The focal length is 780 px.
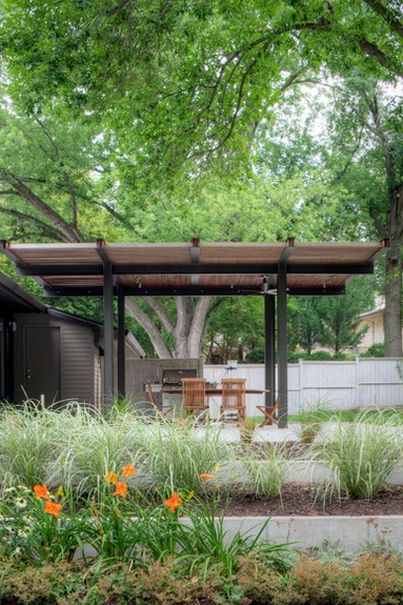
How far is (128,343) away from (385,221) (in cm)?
975

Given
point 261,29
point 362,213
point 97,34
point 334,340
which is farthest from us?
point 334,340

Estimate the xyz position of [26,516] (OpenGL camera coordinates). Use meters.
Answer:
(-1.15, -1.41, -5.14)

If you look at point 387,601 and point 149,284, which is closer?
point 387,601

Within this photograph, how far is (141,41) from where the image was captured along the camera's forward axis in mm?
9503

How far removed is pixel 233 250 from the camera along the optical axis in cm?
1122

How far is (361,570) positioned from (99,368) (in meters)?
16.7

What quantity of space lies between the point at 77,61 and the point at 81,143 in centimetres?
1215

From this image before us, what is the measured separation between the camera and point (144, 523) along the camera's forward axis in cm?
504

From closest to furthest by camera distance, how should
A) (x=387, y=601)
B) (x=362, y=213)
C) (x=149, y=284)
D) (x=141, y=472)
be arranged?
(x=387, y=601) → (x=141, y=472) → (x=149, y=284) → (x=362, y=213)

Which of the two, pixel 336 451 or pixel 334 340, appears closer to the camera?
pixel 336 451

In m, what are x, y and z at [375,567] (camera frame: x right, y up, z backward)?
(1.05, -1.60, -4.74)

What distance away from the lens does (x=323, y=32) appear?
10.1 meters

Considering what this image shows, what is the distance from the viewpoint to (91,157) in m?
21.6

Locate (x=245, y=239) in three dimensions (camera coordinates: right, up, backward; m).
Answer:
(1.16, 1.66, -20.64)

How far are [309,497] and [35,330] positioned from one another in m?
13.7

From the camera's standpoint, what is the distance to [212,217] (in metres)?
20.4

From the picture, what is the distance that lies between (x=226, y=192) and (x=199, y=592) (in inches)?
654

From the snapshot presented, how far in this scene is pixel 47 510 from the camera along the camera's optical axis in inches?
184

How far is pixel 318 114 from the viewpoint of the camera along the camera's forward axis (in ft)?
86.9

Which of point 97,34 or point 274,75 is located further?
point 274,75

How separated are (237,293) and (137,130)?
160 inches

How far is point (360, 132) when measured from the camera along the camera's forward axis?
2513cm
